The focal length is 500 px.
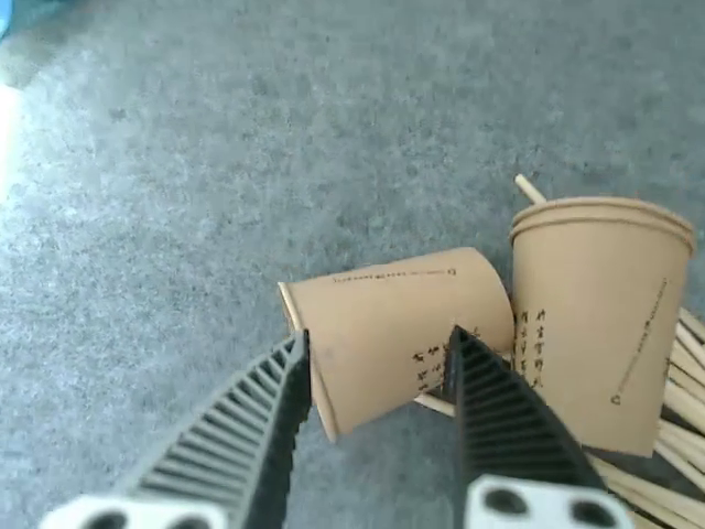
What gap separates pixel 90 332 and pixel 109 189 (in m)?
0.087

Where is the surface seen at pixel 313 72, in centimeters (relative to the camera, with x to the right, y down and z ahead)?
(-2.4, -12.6, 32.3)

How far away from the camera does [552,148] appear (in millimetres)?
292

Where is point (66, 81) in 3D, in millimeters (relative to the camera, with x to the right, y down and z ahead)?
(-188, -123, 331)

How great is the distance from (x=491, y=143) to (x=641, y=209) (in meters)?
0.120

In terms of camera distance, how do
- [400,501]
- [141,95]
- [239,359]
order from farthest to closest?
1. [141,95]
2. [239,359]
3. [400,501]

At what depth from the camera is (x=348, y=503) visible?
8.99 inches

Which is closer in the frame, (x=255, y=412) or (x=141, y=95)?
(x=255, y=412)

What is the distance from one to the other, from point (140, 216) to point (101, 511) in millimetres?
242

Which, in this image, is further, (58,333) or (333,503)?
(58,333)

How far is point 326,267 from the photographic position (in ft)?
0.887

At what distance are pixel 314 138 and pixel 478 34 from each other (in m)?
0.132

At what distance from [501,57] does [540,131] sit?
0.198ft

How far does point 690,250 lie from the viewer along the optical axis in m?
0.197

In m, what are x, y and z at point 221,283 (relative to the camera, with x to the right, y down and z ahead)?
(-0.070, 0.010, 0.270)

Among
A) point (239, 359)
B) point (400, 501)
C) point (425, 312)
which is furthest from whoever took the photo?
point (239, 359)

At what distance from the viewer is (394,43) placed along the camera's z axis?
0.329m

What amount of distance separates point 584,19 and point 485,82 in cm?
8.6

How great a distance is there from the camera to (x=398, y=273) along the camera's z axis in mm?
208

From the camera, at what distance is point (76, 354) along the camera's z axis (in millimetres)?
260

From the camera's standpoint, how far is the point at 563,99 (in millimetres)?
305

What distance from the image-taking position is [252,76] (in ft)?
1.064

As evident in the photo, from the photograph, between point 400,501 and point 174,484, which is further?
point 400,501
